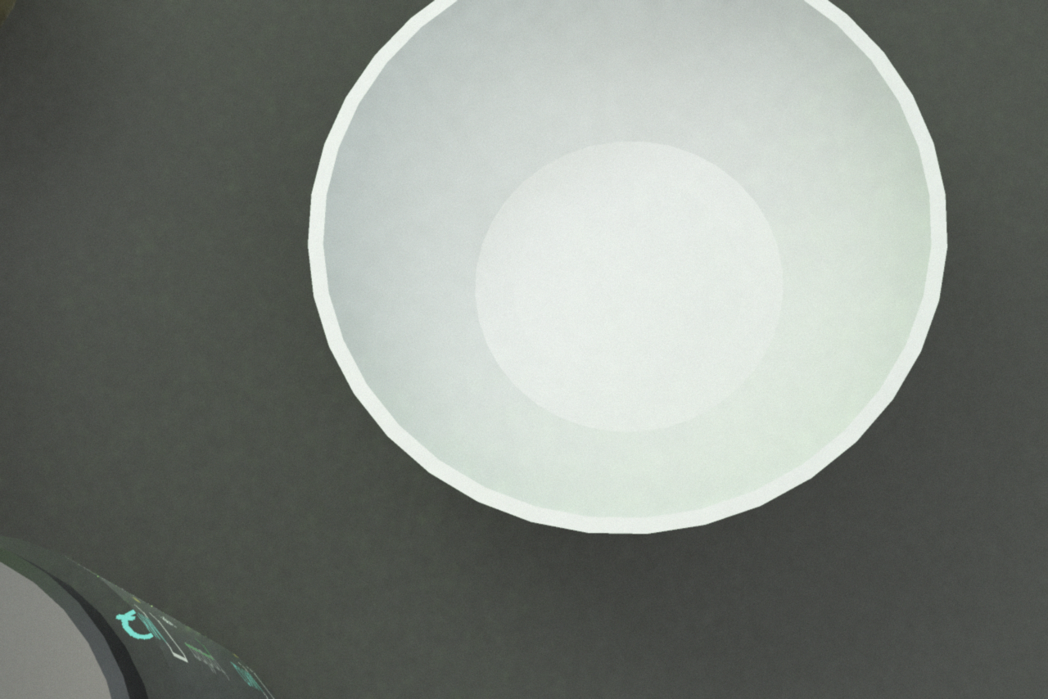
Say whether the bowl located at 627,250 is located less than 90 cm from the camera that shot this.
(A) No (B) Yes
(B)
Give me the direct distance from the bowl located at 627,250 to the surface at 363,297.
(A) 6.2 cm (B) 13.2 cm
(A)
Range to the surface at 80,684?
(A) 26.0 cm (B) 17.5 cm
(A)
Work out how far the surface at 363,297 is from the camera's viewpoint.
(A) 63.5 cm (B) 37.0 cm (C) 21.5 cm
(B)
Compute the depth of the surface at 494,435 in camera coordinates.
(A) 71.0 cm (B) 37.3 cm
(B)
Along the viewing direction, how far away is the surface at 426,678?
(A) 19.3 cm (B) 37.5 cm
(B)
